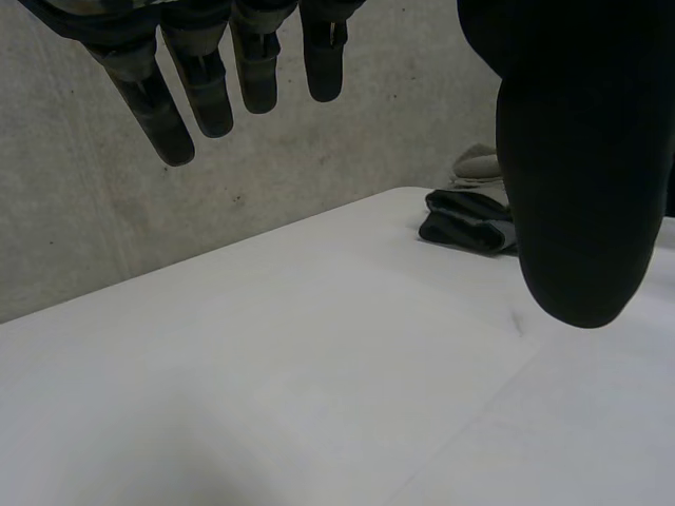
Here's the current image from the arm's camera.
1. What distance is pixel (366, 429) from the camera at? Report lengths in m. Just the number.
0.309
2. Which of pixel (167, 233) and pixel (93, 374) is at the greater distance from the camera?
pixel (167, 233)
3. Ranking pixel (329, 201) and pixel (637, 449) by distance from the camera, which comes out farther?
pixel (329, 201)
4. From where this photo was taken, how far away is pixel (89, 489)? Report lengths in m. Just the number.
0.283
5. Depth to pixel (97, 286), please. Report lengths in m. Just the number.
0.620
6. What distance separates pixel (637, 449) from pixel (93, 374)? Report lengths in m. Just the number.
0.463
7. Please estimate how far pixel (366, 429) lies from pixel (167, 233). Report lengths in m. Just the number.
0.500
